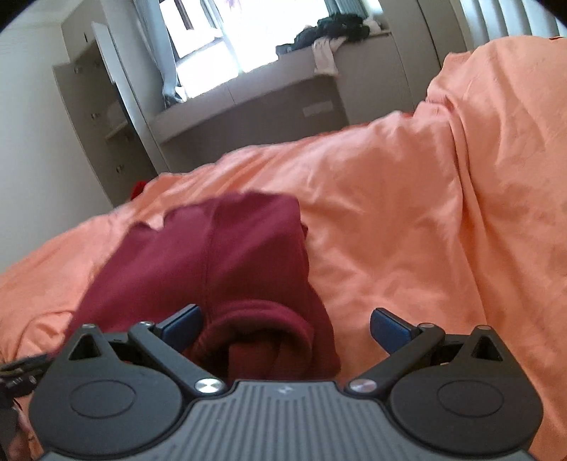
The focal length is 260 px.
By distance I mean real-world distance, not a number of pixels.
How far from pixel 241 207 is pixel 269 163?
0.991ft

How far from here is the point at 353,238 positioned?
0.242 metres

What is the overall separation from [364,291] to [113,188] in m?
2.238

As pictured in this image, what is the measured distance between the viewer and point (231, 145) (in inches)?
85.74

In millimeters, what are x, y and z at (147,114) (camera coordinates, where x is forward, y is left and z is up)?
(1591, 1035, 994)

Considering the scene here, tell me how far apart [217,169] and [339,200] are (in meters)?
0.436

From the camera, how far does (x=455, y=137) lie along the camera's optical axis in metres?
0.255

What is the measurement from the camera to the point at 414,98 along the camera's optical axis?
1359mm

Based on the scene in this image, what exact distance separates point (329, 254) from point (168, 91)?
2102 millimetres

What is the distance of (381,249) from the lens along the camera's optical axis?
0.228m

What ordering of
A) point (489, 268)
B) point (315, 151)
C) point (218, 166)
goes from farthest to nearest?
1. point (218, 166)
2. point (315, 151)
3. point (489, 268)

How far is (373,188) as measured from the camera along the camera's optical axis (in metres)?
0.270

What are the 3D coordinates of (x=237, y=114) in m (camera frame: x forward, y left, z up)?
(2.006, 0.408, 1.131)

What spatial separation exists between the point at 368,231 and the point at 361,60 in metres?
1.569

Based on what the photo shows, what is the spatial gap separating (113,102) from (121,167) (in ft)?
2.102

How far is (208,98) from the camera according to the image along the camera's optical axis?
4.989 feet

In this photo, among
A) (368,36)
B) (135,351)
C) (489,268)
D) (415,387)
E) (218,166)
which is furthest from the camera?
(368,36)

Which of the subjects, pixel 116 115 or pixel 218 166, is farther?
pixel 116 115

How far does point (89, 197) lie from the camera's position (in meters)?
1.558

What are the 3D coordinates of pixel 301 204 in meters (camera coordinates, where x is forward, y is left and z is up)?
(0.295, -0.017, 0.048)

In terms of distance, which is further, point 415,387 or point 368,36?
point 368,36

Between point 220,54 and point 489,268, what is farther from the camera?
point 220,54

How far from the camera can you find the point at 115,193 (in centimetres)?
180.9
